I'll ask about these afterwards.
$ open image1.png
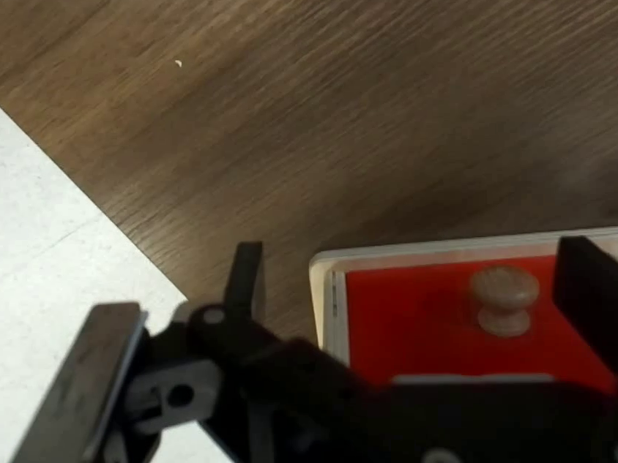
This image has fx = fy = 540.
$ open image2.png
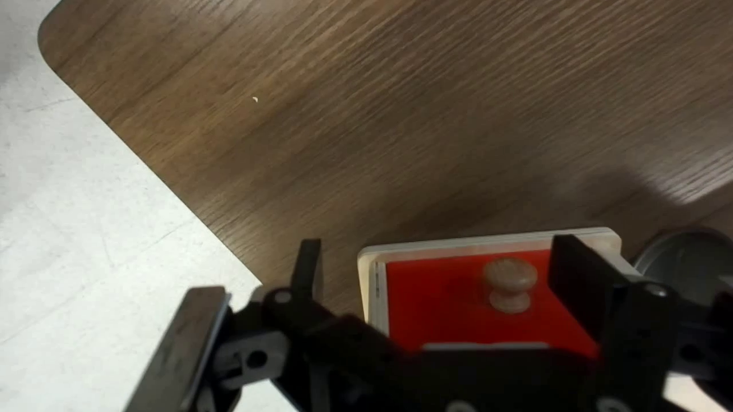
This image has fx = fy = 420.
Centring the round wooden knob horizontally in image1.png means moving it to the left.
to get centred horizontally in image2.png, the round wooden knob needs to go left.
